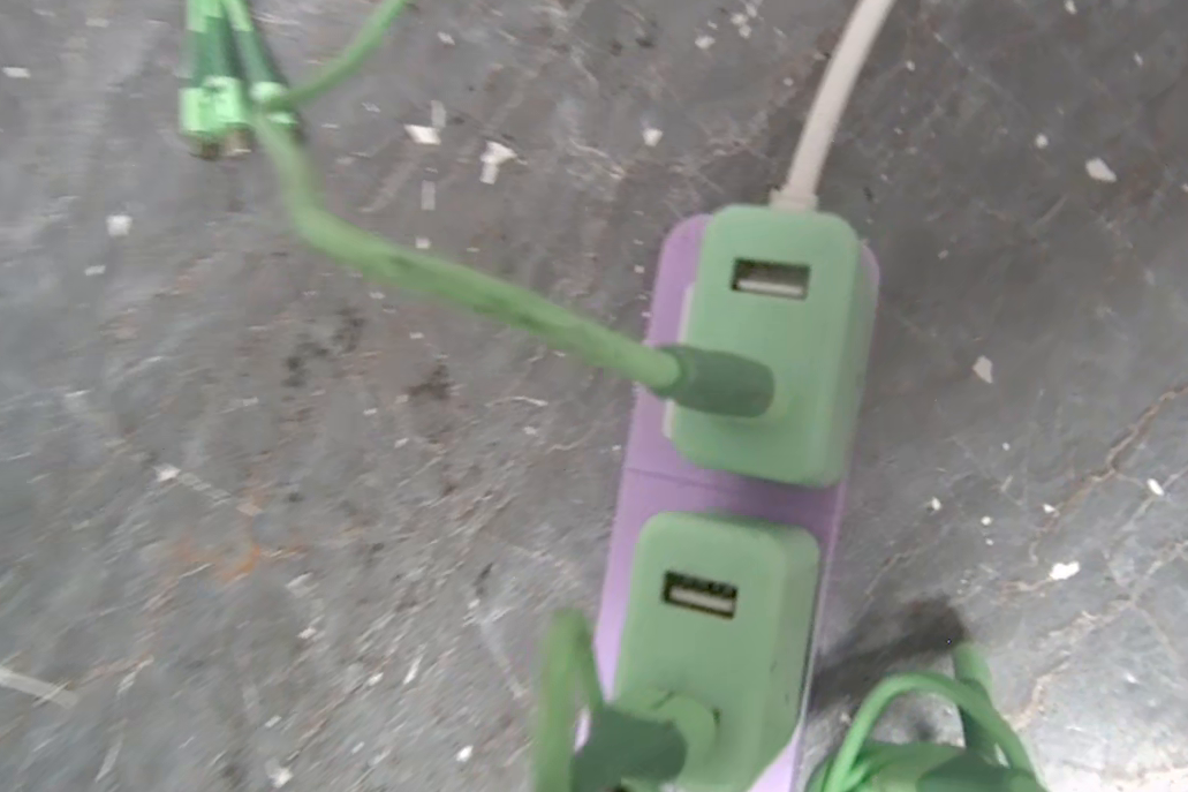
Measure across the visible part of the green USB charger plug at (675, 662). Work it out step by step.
Physical span ≈ 3.8 cm
Edge pixels: (663, 783), (692, 513)
Apparent span = √((692 − 663)² + (783 − 513)²) = 272 px
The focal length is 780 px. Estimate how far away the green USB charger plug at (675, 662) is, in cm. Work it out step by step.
Distance from the camera = focal length × physical span ÷ apparent span = 780 × 3.8 ÷ 272 = 10.9 cm
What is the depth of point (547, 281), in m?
0.21
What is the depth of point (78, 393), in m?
0.25
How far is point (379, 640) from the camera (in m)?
0.22
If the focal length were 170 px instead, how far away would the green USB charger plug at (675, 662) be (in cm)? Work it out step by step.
Distance from the camera = focal length × physical span ÷ apparent span = 170 × 3.8 ÷ 272 = 2.4 cm
